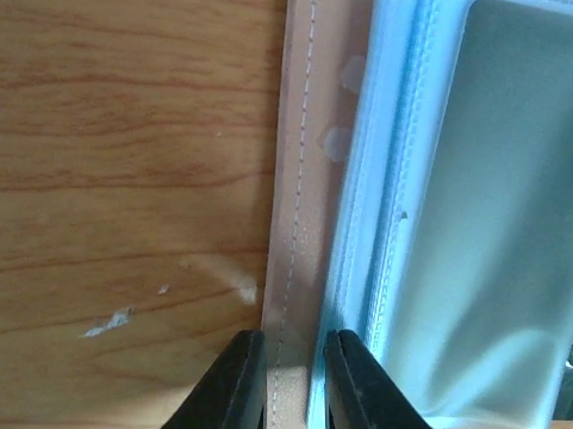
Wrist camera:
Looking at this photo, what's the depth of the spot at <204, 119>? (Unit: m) 0.080 m
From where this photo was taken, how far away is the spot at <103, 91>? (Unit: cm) 7.4 cm
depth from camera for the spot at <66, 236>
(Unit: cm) 8.0 cm
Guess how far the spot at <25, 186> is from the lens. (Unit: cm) 7.5 cm
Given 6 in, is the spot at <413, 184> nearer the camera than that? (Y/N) Y
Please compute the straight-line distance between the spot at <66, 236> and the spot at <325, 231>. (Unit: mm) 47 mm
